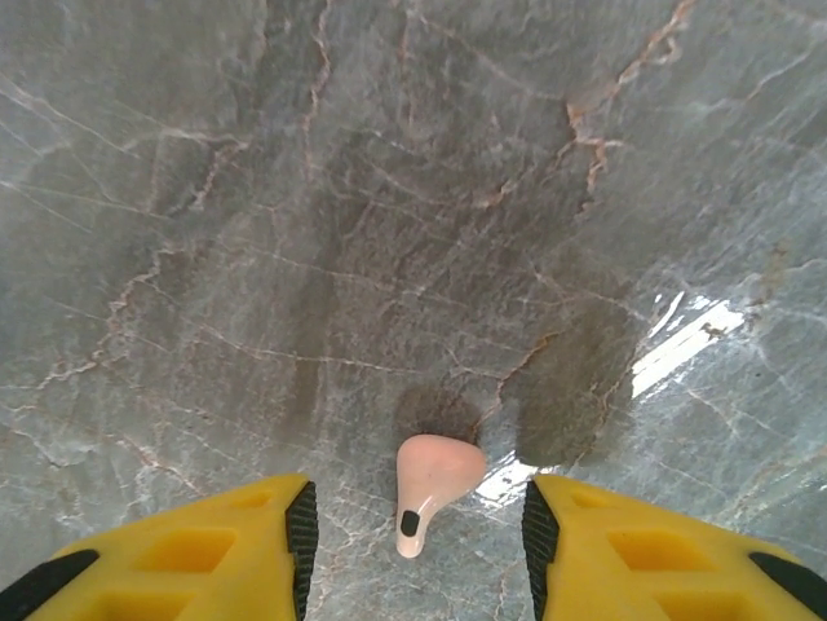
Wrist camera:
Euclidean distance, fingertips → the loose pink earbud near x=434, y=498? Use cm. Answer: 0.5 centimeters
